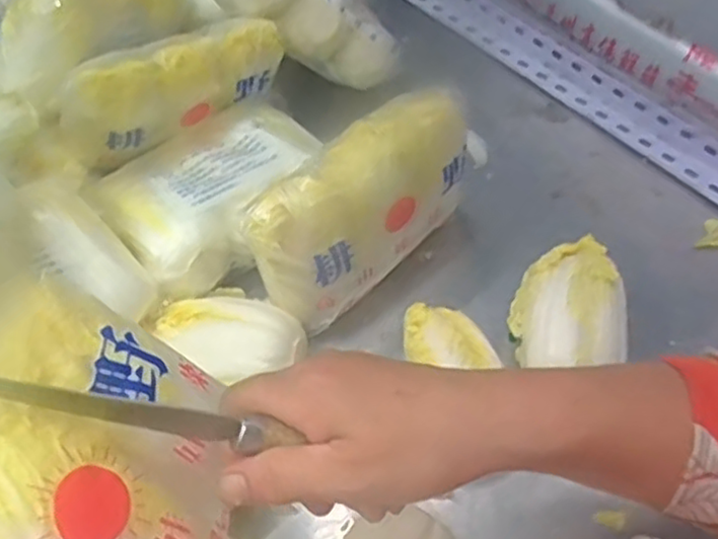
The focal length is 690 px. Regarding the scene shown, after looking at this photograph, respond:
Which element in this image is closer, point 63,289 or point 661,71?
point 63,289

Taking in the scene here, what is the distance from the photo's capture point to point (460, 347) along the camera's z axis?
48.9 cm

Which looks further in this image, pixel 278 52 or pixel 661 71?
pixel 661 71

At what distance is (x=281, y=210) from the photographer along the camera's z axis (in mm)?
467

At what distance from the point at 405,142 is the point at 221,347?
0.198m

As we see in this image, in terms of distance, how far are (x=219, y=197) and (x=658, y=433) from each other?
37.1cm

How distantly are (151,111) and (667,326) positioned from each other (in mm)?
439

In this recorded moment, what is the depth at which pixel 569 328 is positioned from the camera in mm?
473

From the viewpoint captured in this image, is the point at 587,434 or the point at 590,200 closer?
the point at 587,434

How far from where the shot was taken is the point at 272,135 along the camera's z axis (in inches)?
23.30

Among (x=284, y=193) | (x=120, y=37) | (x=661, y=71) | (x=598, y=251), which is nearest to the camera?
(x=284, y=193)

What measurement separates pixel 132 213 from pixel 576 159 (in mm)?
395

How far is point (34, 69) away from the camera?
55.0 centimetres

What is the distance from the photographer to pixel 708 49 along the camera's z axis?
69.6cm

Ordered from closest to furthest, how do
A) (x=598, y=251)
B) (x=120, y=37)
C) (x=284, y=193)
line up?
(x=284, y=193) < (x=598, y=251) < (x=120, y=37)

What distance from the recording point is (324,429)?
281mm

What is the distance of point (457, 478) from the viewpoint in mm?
277

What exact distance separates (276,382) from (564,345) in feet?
0.815

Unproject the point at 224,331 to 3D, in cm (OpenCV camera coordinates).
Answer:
(-9.9, 4.6, 51.0)

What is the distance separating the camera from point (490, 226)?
1.978 feet

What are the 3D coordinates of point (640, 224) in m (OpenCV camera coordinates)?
(0.242, -0.039, 0.597)

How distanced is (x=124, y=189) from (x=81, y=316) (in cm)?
28.5

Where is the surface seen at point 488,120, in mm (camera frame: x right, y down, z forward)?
(124, -143, 665)
